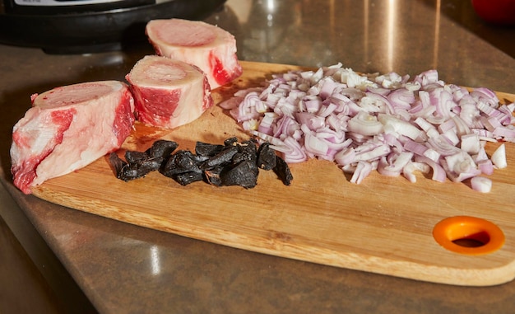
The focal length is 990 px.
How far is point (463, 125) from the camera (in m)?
0.60
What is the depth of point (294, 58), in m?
0.77
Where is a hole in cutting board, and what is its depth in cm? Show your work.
Pixel: (468, 235)
Edges: (433, 231), (503, 239)
Size in pixels = √((503 - 433)² + (239 - 231)²) = 70 px
Actual size ≈ 3.8 cm
Depth = focal length × actual size / size in pixels = 990 × 3.8 / 70 = 53.7 cm
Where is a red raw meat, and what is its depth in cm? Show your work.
Pixel: (70, 130)
Edges: (11, 168), (129, 91)
Size in pixels = √((129 - 11)² + (168 - 91)²) = 141 px
Actual size ≈ 8.4 cm
Depth = focal length × actual size / size in pixels = 990 × 8.4 / 141 = 59.0 cm
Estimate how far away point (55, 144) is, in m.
0.59
